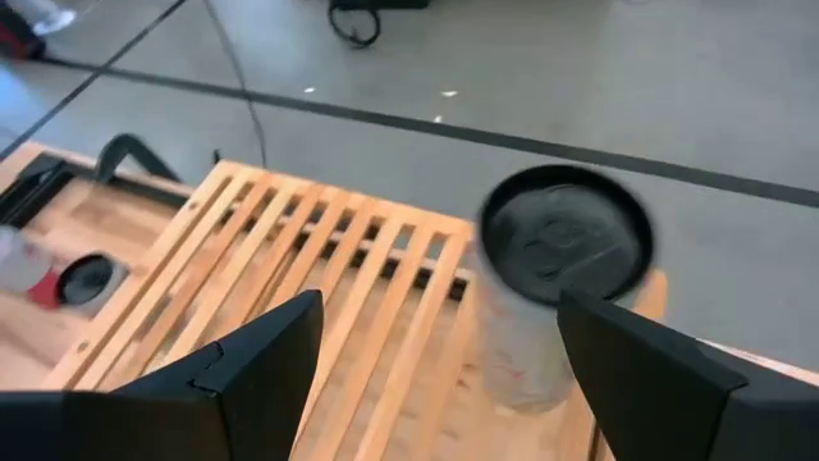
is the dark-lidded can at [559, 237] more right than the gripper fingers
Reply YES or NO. YES
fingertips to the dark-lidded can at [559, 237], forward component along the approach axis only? 2.8 centimeters
